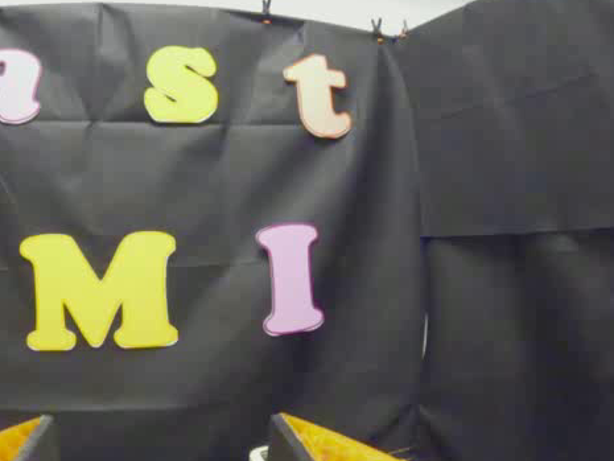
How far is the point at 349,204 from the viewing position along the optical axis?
3.857 feet

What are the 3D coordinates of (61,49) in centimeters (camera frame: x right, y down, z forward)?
(-60.7, -56.5, 89.0)

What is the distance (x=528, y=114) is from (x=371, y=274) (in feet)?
2.17

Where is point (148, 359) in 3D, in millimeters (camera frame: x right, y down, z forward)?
(-340, 338, 867)

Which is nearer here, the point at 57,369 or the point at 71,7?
the point at 57,369

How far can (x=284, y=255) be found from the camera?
1.07 metres

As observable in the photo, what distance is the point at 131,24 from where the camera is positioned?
1005mm

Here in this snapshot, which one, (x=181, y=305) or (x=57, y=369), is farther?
(x=181, y=305)

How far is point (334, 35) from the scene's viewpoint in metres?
1.33

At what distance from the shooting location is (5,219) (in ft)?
2.50

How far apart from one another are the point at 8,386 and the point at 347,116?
123.4 cm

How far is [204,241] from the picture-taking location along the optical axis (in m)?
0.99

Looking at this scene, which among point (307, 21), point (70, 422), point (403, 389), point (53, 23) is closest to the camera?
point (70, 422)

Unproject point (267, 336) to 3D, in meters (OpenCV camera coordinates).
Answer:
(-0.088, 0.296, 1.017)

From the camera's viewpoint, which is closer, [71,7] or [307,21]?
[71,7]

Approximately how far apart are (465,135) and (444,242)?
35.0 cm

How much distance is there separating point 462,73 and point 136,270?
3.639 ft

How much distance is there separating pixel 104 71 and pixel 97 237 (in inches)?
19.79

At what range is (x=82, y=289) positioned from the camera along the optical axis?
0.82 meters

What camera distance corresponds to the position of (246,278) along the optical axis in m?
1.02

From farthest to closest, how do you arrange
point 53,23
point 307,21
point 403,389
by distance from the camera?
point 307,21, point 403,389, point 53,23

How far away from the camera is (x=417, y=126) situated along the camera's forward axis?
1.30 metres

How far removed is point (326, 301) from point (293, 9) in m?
1.08
